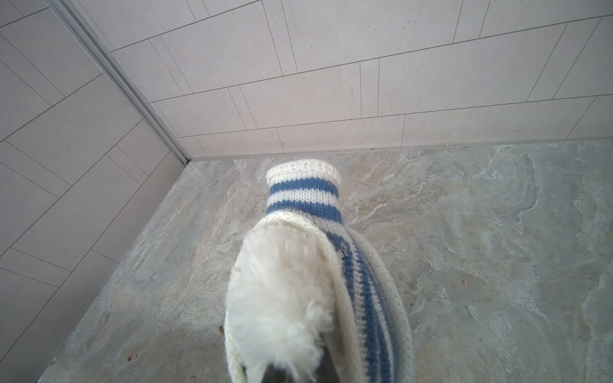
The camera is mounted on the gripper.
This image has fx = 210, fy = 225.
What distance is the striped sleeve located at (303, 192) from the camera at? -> 11.6cm
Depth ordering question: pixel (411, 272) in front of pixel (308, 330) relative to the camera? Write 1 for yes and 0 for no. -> 0
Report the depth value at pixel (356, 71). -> 46.1cm
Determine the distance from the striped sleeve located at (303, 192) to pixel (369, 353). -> 7.3cm
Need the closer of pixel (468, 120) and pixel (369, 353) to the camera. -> Pixel (369, 353)
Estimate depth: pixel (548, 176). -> 39.9cm
